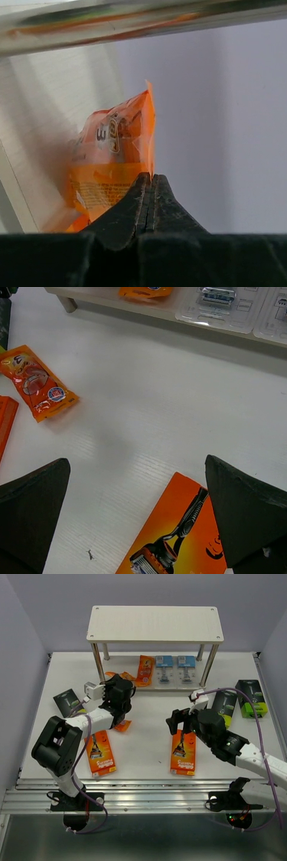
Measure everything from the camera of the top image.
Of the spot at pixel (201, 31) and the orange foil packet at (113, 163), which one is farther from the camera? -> spot at pixel (201, 31)
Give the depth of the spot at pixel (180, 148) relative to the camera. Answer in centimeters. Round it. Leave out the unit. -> 52
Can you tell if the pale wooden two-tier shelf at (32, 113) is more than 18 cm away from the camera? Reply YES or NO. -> YES.
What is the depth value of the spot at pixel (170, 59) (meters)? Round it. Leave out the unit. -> 0.46
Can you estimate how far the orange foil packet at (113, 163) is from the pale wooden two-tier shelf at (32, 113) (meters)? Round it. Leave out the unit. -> 0.11
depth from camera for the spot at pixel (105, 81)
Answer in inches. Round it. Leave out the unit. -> 14
